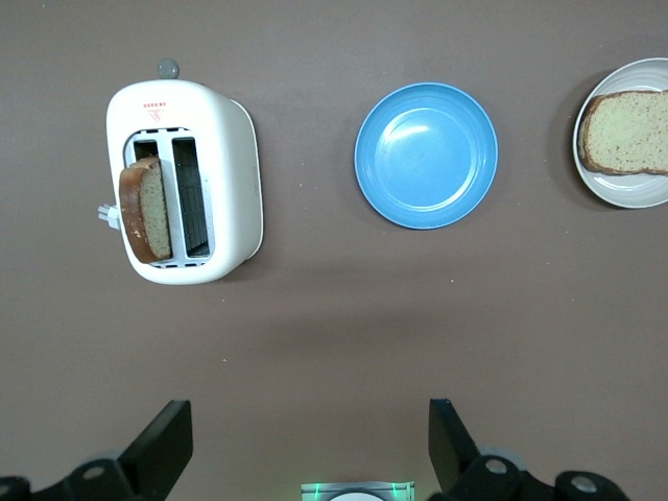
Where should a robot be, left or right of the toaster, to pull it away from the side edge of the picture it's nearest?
right
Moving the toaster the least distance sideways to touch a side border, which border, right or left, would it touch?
left
